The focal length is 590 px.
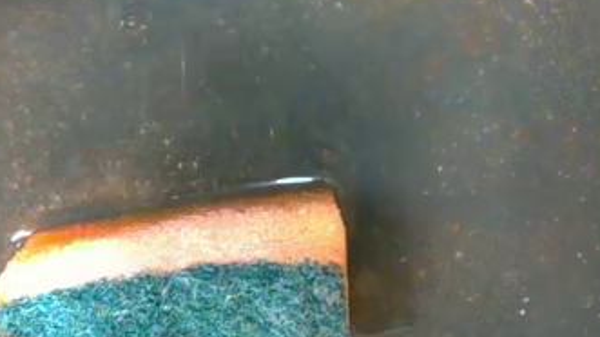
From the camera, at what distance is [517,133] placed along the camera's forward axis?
4.55 inches

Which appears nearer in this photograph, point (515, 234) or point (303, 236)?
point (303, 236)

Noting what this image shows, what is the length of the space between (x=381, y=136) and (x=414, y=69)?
0.045 ft

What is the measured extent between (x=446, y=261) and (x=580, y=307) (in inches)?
1.30

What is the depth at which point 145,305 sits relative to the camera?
0.266 feet

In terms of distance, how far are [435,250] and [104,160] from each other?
6.6cm

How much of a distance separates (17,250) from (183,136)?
0.123ft

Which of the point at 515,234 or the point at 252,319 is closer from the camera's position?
the point at 252,319

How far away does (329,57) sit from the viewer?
108mm

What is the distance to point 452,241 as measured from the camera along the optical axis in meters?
0.118

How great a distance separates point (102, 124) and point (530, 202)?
84 millimetres

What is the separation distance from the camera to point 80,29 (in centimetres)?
10.2

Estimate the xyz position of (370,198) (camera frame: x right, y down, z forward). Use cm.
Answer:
(1.4, 0.6, 11.4)

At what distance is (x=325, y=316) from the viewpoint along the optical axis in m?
0.083

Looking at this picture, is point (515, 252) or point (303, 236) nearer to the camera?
point (303, 236)

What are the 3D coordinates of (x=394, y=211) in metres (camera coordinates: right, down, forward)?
(0.018, 0.008, 0.115)

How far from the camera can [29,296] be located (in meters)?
0.083

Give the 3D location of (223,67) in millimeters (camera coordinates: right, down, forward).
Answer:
(-14, -18, 106)

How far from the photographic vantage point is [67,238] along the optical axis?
0.098 m

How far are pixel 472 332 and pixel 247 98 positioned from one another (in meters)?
0.068

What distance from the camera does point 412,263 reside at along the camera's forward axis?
0.386 ft
